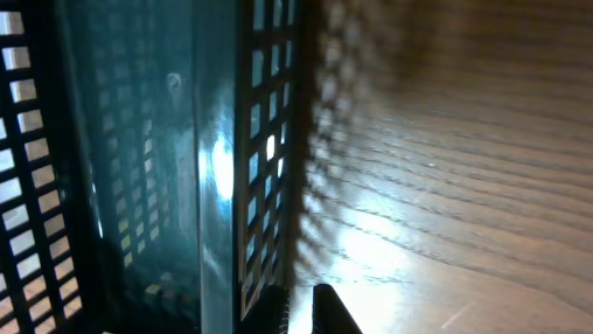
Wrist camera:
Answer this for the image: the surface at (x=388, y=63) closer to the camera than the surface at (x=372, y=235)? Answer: yep
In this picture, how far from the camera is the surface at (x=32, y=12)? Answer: 0.156 meters
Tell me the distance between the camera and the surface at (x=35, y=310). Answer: 0.184 meters
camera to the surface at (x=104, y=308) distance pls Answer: 0.216 meters
